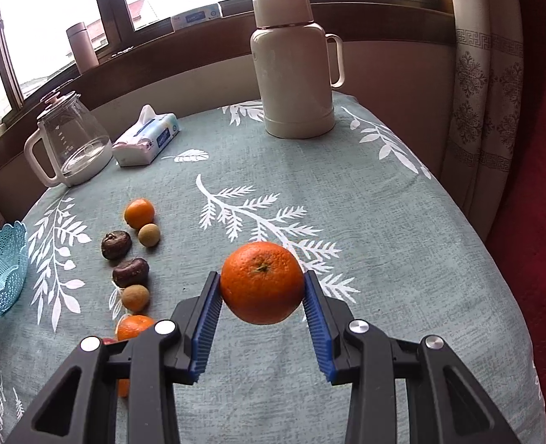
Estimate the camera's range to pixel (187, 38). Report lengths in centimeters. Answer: around 49.6 centimeters
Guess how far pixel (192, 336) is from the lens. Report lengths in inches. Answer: around 2.8 inches
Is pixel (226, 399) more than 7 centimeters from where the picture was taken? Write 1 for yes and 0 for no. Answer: 1
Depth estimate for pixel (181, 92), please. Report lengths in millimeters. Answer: around 589 millimeters
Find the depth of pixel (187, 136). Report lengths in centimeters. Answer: around 48.4 centimeters
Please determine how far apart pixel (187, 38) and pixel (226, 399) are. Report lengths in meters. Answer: around 0.700 meters
